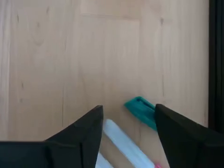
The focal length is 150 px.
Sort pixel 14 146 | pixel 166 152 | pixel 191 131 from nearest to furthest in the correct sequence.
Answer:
1. pixel 14 146
2. pixel 191 131
3. pixel 166 152

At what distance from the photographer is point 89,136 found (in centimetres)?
7.0

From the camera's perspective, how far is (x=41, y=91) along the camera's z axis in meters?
0.101

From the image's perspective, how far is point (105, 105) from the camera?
10.8cm

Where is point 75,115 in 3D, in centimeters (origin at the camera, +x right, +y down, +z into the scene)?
(-2.5, 2.1, 10.5)

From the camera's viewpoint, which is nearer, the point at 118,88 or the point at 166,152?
the point at 166,152

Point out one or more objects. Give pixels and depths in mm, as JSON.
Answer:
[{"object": "teal cap", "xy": [141, 110], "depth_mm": 108}]

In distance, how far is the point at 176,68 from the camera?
0.118 metres

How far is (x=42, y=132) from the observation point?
0.101 meters

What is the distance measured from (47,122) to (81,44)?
2.30 inches

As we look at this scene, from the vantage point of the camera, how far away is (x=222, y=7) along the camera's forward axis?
0.117m

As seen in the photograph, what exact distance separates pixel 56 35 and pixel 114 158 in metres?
0.096

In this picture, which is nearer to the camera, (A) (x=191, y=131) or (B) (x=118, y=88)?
(A) (x=191, y=131)

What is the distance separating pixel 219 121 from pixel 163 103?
0.047 metres

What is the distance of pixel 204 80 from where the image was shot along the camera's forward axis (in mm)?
122

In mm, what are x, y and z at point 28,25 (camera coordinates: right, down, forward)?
(-56, -39, 101)

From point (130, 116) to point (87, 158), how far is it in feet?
0.164

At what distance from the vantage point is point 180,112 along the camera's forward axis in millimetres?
118
